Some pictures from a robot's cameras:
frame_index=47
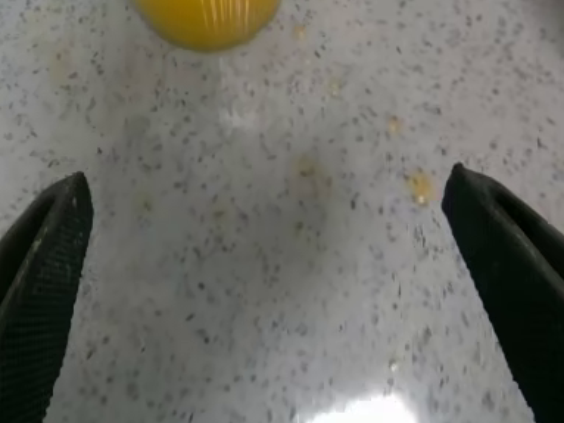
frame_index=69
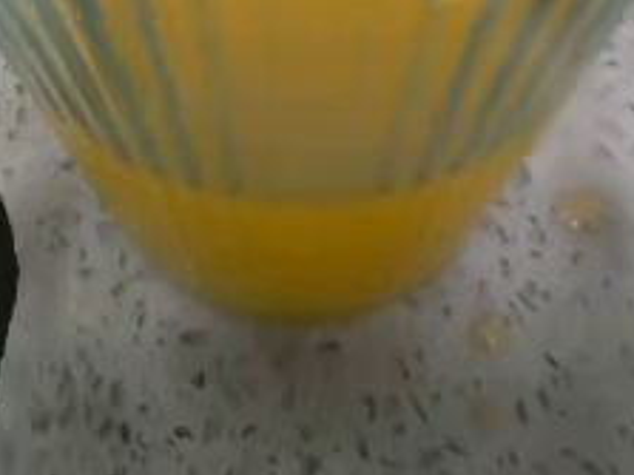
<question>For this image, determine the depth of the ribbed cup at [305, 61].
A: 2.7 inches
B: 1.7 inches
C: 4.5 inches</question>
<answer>A</answer>
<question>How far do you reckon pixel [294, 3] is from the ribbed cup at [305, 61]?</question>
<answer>0.3 inches.</answer>
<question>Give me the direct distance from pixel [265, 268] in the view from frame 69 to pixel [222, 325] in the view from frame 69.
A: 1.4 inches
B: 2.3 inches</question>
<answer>A</answer>
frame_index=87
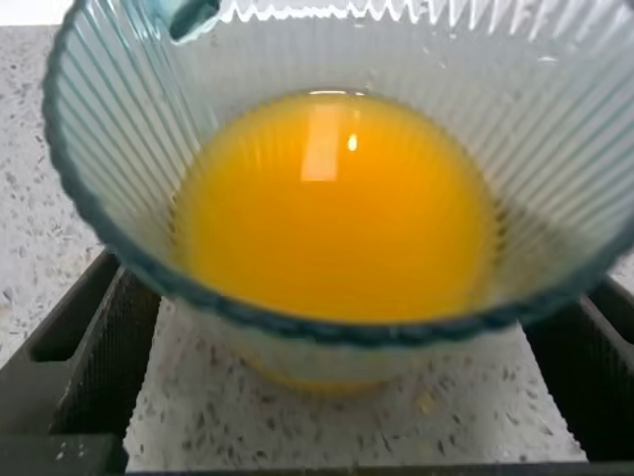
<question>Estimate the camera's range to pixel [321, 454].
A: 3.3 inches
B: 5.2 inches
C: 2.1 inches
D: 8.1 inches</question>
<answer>B</answer>
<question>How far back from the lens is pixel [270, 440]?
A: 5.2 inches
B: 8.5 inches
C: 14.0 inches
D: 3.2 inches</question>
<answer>A</answer>
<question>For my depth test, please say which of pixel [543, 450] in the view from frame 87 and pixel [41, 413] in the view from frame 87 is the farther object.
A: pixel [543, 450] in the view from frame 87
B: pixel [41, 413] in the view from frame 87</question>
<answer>A</answer>
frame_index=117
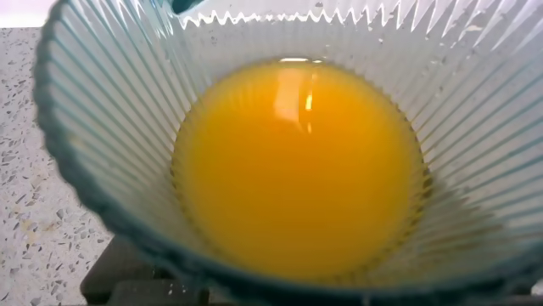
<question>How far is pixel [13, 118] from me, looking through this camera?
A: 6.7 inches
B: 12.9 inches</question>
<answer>A</answer>
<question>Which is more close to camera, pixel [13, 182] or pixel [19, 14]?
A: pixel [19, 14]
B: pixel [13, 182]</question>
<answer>B</answer>
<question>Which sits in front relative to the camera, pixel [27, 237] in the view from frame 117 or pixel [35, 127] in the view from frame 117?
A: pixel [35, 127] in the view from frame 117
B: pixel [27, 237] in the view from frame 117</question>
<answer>B</answer>
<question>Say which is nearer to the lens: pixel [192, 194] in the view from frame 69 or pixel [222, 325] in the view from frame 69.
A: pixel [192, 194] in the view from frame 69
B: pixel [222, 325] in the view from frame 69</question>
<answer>A</answer>
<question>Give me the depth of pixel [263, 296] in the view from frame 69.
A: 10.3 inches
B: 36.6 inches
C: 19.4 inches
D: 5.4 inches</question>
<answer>D</answer>
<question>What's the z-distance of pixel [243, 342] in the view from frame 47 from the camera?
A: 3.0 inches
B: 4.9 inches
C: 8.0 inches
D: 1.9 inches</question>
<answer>C</answer>
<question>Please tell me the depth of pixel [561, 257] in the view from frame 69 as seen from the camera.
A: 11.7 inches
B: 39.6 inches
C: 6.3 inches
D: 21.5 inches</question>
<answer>C</answer>
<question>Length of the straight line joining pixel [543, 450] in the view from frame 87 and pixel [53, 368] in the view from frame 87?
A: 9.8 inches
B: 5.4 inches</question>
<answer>B</answer>
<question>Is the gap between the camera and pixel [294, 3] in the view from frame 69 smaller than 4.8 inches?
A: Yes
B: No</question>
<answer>A</answer>
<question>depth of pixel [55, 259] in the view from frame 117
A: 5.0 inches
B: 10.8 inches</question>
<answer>A</answer>
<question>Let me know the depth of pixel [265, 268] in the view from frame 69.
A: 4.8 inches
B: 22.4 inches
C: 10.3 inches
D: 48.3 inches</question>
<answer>A</answer>
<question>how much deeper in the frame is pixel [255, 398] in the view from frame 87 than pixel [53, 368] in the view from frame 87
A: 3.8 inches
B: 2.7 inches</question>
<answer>B</answer>
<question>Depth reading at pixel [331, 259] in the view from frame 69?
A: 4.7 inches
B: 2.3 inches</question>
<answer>A</answer>
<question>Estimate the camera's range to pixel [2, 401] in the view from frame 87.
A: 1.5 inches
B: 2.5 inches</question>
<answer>B</answer>
